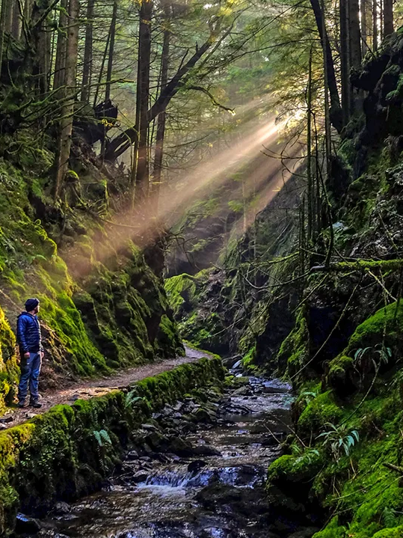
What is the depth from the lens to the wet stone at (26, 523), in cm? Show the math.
Opposite edges: (15, 527), (40, 527)
Physical span across the view ≈ 29.7 cm
Apparent span = 40 - 15 = 25 px
Focal length ≈ 500 px
Depth = focal length × physical span / apparent span = 500 × 29.7 / 25 = 594.0 cm
